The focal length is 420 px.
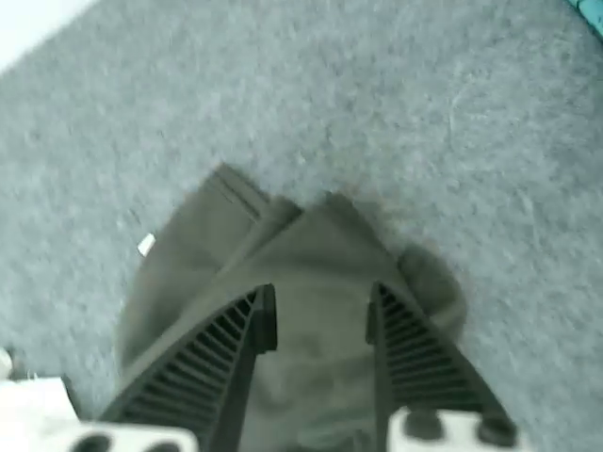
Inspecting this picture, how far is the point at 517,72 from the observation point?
302 mm

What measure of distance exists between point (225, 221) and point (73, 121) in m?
0.16

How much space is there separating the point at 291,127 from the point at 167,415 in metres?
0.26

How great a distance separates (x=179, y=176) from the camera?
32.5cm

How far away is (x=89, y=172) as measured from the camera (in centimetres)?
33.9

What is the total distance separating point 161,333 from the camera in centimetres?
27.8

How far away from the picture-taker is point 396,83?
0.32 metres

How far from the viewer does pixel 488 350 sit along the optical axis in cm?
26.2

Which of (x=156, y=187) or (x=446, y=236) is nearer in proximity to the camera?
(x=446, y=236)

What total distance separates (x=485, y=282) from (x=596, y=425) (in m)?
0.10

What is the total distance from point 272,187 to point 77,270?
0.16m

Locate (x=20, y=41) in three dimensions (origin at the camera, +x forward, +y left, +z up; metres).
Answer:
(0.374, 0.247, 0.163)

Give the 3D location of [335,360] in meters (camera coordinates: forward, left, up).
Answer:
(0.255, -0.022, -0.080)

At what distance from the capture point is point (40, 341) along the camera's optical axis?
0.31 metres

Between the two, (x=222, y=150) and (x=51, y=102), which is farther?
(x=51, y=102)

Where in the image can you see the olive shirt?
(311,246)

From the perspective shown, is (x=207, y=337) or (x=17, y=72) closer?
(x=207, y=337)

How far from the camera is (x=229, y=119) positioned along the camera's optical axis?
0.33 m
